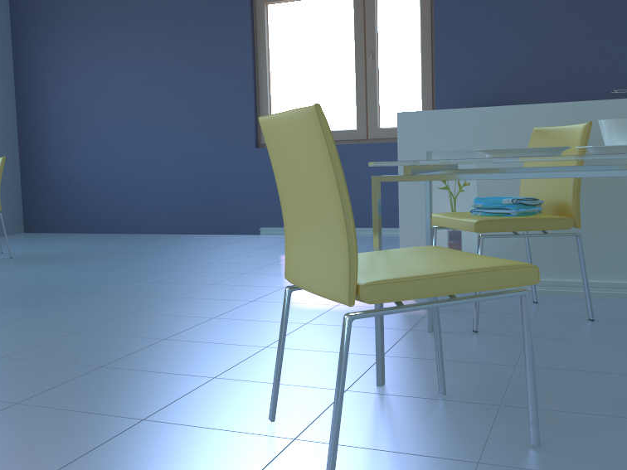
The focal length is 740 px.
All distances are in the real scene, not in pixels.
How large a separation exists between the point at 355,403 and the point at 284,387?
0.75ft

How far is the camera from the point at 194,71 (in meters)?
6.10

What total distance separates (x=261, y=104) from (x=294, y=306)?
3.23 meters

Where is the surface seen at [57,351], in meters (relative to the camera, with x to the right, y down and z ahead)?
(-0.85, 0.38, 2.40)

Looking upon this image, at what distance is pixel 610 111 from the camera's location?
2993mm

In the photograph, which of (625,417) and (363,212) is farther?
(363,212)

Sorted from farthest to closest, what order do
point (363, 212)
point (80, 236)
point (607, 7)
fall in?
point (80, 236) > point (363, 212) > point (607, 7)

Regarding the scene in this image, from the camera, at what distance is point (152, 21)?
619 centimetres

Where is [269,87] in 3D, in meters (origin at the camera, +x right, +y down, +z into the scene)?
(-0.36, -1.20, 5.96)

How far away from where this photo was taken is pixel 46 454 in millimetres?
1535

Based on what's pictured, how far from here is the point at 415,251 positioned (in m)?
1.72

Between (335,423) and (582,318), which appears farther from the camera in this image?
(582,318)

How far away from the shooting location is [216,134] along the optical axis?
20.0 ft

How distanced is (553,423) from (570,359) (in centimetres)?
55

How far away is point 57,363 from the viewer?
2250 millimetres

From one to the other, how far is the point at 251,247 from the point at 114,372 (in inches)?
121

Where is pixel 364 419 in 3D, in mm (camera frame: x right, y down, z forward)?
(117, 425, 1712)

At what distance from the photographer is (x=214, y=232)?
6189 mm

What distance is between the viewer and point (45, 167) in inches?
266

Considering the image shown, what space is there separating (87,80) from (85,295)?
3610 mm

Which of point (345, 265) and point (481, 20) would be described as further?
point (481, 20)

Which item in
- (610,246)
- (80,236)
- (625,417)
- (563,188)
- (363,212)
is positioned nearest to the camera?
(625,417)

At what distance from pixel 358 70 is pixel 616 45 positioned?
70.8 inches
